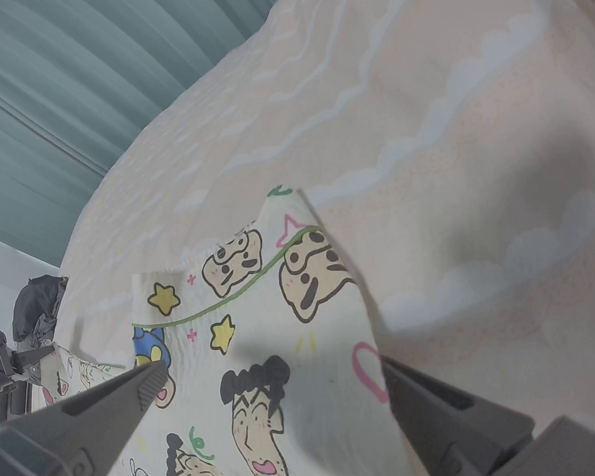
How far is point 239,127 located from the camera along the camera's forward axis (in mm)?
224

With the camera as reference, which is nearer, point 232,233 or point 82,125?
point 232,233

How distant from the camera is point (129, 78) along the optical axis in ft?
2.580

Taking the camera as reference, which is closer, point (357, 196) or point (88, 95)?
point (357, 196)

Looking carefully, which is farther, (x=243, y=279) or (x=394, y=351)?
(x=243, y=279)

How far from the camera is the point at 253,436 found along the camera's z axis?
0.080 m

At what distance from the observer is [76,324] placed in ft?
0.856

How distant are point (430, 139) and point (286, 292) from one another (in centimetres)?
10.9

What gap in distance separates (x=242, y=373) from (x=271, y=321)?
33 millimetres

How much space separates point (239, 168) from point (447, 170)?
158mm

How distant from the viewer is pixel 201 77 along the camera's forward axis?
70.9cm

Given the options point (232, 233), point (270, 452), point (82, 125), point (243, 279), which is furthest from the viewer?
point (82, 125)

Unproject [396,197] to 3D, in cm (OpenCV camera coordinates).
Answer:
(5.0, -2.0, 10.4)

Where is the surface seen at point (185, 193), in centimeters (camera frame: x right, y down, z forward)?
(-12.7, -5.3, 22.3)

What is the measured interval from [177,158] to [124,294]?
0.235m

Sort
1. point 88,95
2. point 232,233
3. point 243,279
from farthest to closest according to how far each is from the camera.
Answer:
1. point 88,95
2. point 232,233
3. point 243,279

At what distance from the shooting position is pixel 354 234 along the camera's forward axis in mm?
108

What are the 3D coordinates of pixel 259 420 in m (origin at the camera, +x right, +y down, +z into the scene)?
(-0.016, 0.091, 0.084)

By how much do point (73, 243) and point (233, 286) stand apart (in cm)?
118.3

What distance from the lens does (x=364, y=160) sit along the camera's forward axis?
0.123 m

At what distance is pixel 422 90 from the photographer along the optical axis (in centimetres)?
9.9

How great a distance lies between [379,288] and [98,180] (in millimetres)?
1815

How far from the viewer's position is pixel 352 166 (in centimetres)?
12.6
